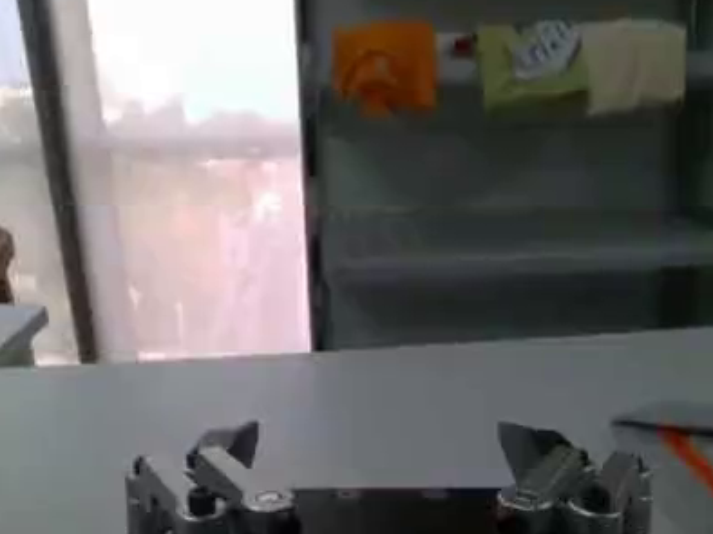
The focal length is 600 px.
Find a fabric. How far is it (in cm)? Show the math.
Location: (384, 53)
Edges: (333, 68), (437, 68)
Span in the image = 437 - 333 = 104 px
Real span ≈ 18.2 cm
Distance = focal length * real span / span in the image = 600 * 18.2 / 104 = 105.0 cm
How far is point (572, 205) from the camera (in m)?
1.54
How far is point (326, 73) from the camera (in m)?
1.10
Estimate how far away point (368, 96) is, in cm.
106.2
